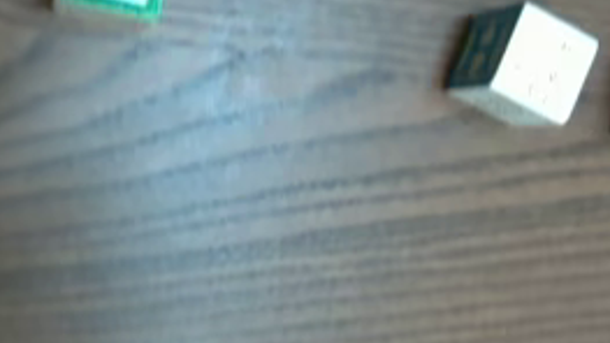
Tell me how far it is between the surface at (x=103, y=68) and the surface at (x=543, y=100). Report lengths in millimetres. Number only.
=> 142
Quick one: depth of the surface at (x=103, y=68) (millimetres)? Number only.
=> 237
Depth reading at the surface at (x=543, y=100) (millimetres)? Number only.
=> 255
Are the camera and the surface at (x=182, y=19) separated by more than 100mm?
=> yes
